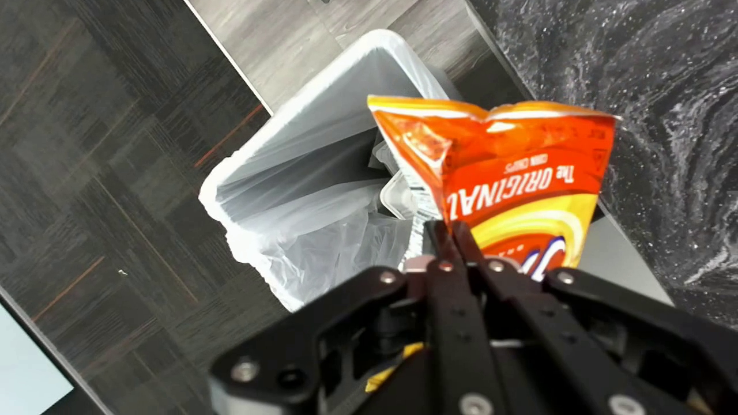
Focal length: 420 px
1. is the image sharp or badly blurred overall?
It's mostly sharp, with printed text and floor texture easy to make out.
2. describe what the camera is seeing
A black gripper holds an orange and yellow corn chips bag beside a lined white trash bin, with dark patterned carpet on the left and a dark marbled surface on the right.
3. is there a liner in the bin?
Yes, a translucent plastic bag lines it and folds over the rim.
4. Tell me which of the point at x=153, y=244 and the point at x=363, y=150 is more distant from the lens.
Of the point at x=153, y=244 and the point at x=363, y=150, the one with the larger depth is the point at x=153, y=244.
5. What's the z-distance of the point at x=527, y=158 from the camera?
Seen from the camera, the point at x=527, y=158 lies at a depth of 0.17 m.
